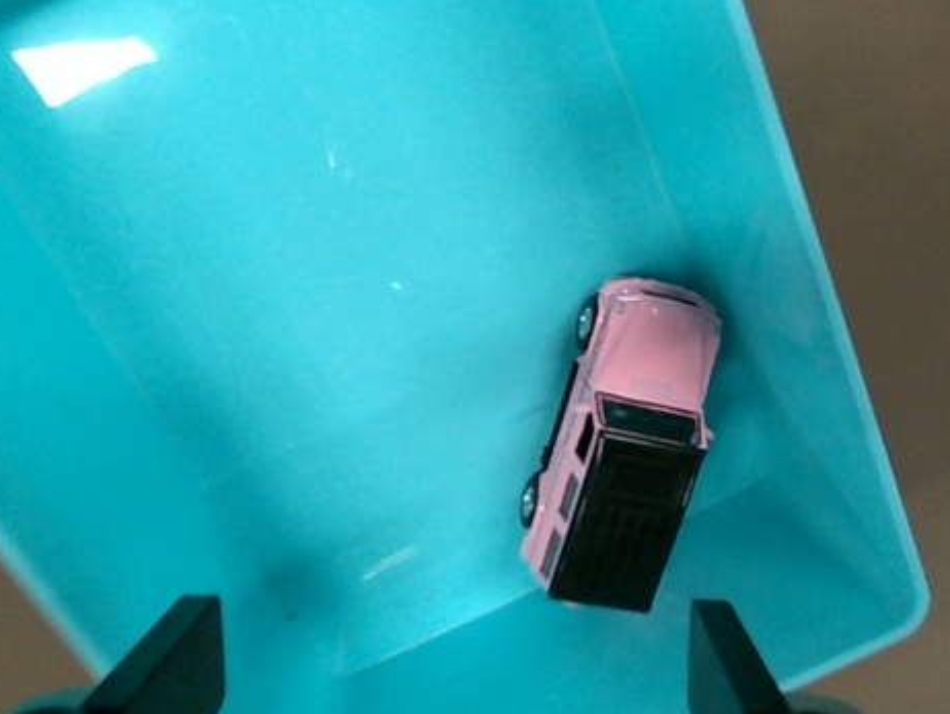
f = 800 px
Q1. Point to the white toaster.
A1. No white toaster in view.

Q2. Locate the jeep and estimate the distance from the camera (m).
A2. (x=626, y=437), 0.283 meters

